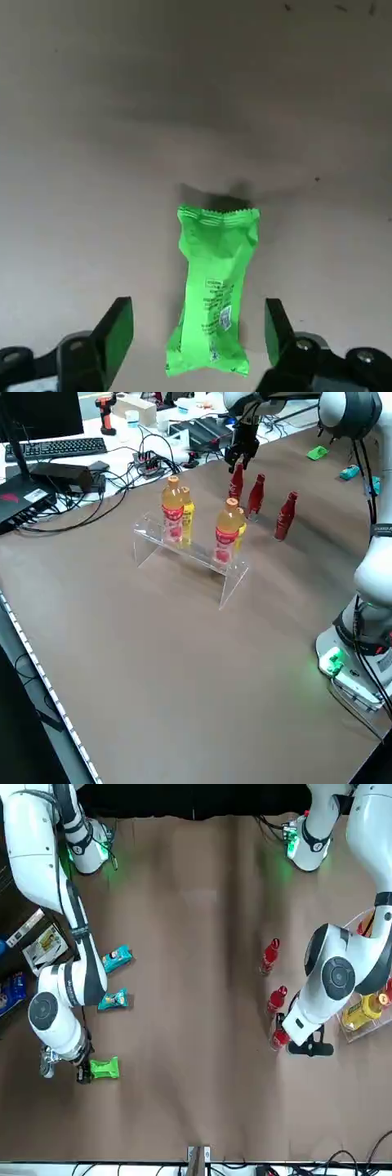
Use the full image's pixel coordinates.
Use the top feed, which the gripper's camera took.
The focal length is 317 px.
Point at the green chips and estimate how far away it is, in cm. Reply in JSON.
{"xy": [213, 290], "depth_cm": 18.6}
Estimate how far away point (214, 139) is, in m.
0.23
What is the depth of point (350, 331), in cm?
22.2
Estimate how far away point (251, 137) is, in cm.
22.6
